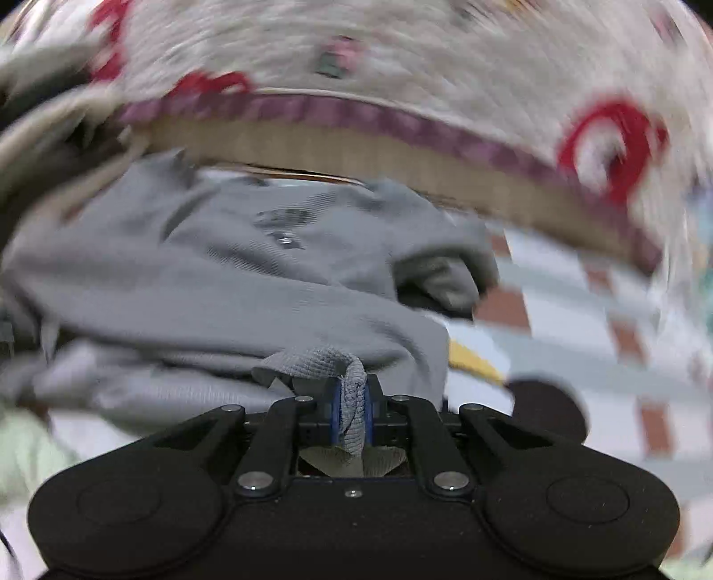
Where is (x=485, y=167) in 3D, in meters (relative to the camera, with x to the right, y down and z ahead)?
(0.196, -0.210, 0.430)

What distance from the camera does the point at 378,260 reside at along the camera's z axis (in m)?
0.287

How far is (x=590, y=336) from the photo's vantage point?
0.309 m

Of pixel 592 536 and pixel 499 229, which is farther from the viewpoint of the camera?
pixel 499 229

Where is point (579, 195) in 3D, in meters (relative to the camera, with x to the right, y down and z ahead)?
(0.320, -0.162, 0.367)

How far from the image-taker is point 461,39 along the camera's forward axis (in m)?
0.310

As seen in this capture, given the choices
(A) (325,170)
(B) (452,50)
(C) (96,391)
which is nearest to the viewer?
(C) (96,391)

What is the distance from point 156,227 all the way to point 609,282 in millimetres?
618

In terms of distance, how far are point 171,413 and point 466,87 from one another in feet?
1.579

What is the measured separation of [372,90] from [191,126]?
0.327m

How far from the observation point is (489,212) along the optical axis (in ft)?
1.568

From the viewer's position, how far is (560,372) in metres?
0.269

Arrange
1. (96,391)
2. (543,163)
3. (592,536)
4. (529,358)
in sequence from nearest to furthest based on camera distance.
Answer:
(592,536), (96,391), (529,358), (543,163)

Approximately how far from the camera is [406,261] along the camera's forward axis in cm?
28.7

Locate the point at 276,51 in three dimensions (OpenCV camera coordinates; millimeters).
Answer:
(-111, -376, 366)

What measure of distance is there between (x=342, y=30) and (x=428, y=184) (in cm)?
26.8

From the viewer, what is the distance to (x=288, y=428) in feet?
0.256

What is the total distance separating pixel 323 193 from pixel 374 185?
59mm

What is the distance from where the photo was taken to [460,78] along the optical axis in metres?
0.350

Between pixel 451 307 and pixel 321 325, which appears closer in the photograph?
pixel 321 325

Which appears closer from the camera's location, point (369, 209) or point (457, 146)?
point (369, 209)

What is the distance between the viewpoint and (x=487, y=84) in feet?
1.130

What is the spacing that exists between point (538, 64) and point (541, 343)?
369 mm
